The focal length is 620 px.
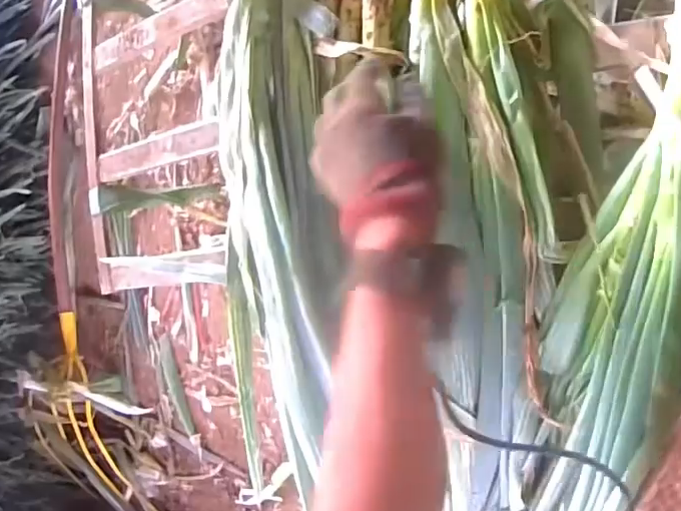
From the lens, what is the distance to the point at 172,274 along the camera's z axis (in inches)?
29.34

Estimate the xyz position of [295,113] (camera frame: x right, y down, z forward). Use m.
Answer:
(-0.044, -0.128, 0.553)

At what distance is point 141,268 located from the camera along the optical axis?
2.621 feet

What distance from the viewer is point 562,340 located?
1.631ft

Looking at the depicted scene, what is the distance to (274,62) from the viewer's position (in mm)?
549

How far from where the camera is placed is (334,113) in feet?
1.390

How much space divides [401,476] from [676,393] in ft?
0.789

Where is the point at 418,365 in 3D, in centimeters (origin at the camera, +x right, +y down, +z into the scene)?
(4.4, 6.4, 35.5)

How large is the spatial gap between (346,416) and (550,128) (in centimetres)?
31.6

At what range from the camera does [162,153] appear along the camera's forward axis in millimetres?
772

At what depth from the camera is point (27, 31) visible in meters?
1.325

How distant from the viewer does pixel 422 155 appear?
1.305 ft

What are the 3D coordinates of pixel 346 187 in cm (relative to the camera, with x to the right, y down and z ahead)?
(0.4, -4.5, 41.0)

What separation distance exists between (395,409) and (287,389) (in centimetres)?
25.4

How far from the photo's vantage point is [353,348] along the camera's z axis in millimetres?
364
